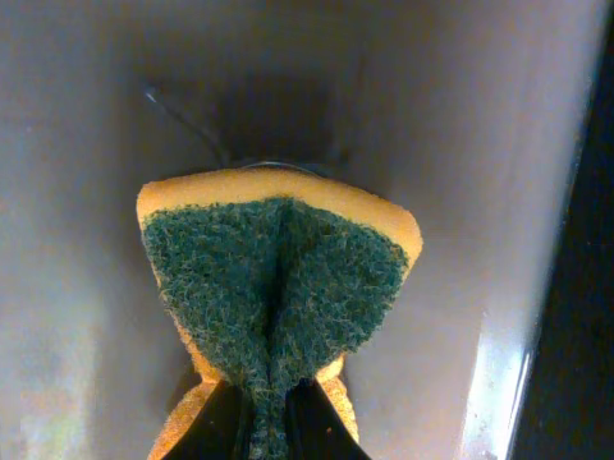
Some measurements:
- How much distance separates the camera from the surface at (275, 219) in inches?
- About 3 in.
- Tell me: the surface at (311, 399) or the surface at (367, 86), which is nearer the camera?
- The surface at (311, 399), it seems.
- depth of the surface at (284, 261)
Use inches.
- About 3 in from the camera.
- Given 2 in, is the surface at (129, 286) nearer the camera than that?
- No
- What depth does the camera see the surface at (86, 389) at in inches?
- Around 4 in.
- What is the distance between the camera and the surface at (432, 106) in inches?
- Close to 4 in.
